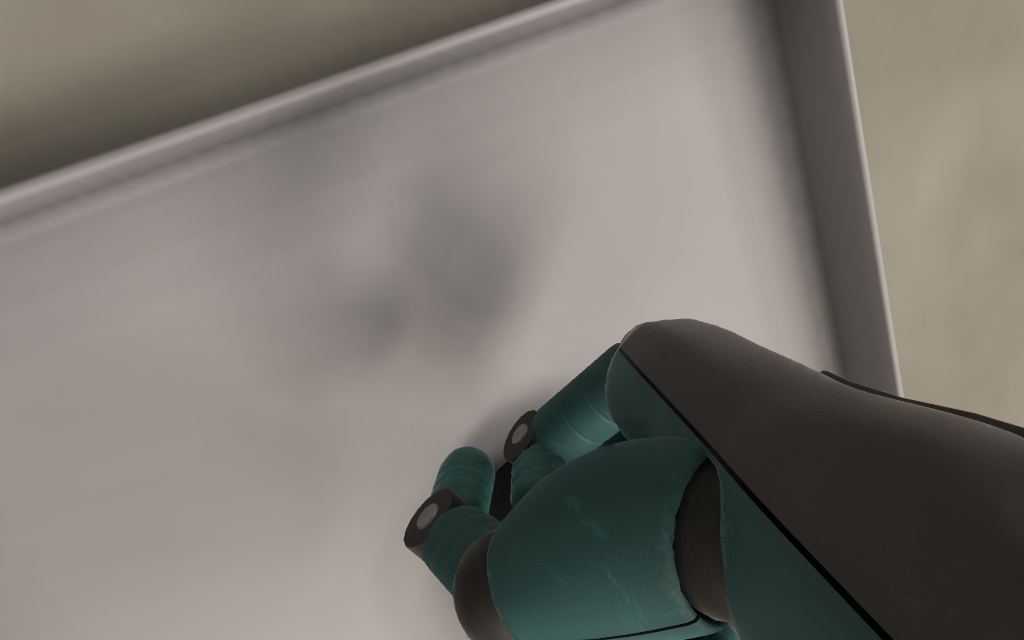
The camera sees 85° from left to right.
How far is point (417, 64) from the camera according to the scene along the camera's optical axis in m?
0.158

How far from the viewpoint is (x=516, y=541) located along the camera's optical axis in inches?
3.68

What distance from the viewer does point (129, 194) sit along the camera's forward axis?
0.161m

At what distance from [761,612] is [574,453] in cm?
8.4

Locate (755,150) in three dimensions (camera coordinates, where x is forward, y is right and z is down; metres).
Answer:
(0.236, 0.102, -0.071)

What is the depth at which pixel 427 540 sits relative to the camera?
0.129m

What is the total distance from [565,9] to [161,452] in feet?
0.605

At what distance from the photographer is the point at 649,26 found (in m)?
0.208

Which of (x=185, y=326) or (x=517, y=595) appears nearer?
(x=517, y=595)

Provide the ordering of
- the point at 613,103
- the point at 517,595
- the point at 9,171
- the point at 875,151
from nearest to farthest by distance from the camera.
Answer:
the point at 517,595 < the point at 9,171 < the point at 613,103 < the point at 875,151

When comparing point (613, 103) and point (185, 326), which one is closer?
point (185, 326)

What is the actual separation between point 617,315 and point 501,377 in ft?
0.177

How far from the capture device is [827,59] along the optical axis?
0.692ft

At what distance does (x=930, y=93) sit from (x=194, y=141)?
31.6cm

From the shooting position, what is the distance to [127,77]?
160 mm

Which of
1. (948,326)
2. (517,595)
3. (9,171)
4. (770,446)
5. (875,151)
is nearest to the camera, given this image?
(770,446)

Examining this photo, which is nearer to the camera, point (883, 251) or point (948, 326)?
point (883, 251)

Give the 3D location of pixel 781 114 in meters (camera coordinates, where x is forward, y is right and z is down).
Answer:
(0.236, 0.113, -0.086)

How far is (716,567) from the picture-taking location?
73 millimetres

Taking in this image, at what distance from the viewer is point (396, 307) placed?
195 millimetres

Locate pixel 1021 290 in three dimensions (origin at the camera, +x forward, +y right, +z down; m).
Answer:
(0.325, 0.295, -0.017)

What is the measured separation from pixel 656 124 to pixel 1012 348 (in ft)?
0.925
